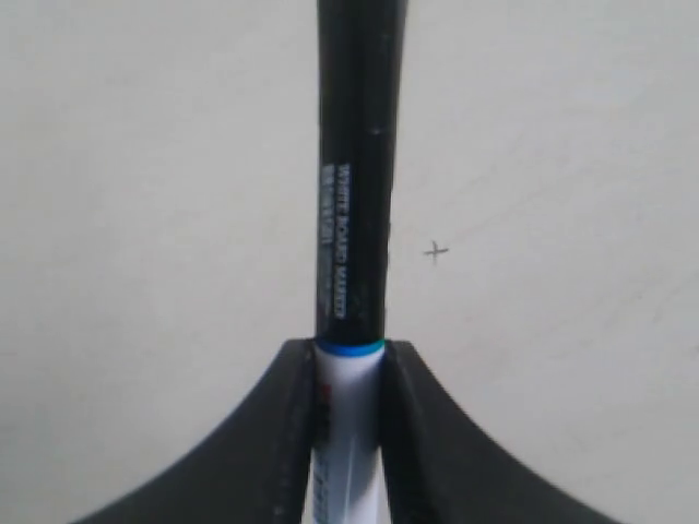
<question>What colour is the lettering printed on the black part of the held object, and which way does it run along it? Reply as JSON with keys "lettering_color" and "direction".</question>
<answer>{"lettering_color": "white", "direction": "lengthwise"}</answer>
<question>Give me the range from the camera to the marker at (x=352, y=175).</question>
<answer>approximately 8.8 cm</answer>
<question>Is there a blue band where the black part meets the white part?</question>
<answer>Yes, there is.</answer>
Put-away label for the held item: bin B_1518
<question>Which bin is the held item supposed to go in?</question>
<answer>bin B_1518</answer>
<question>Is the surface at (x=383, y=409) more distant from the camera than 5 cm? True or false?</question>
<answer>true</answer>
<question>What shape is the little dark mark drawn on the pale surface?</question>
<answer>a plus sign or cross</answer>
